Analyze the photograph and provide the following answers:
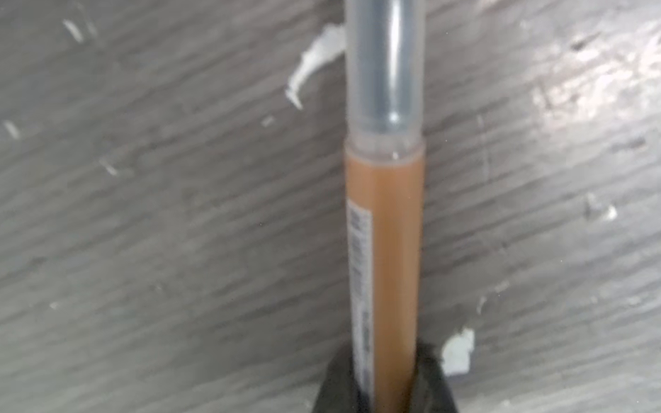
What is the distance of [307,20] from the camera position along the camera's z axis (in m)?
0.07

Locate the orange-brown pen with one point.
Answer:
(381, 240)

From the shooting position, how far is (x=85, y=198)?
0.292 feet

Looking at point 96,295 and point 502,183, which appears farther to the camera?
point 96,295

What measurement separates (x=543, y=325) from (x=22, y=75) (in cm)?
9.9

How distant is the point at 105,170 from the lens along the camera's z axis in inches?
3.37

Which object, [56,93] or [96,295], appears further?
[96,295]

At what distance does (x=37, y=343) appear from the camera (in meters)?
0.11

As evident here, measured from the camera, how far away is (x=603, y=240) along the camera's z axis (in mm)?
80

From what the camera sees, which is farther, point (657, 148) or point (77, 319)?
point (77, 319)

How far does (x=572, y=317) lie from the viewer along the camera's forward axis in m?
0.09

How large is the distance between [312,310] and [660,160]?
0.216 ft

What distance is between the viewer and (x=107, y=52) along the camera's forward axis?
2.93 inches

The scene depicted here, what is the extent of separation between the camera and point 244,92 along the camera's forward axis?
7.5 centimetres

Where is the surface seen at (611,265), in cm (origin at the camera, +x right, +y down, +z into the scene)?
(5.0, 0.9, 8.3)

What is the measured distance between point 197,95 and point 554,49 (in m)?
0.06

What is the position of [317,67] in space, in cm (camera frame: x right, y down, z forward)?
(-0.2, -2.0, 7.1)

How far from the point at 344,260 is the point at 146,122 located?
0.04 m
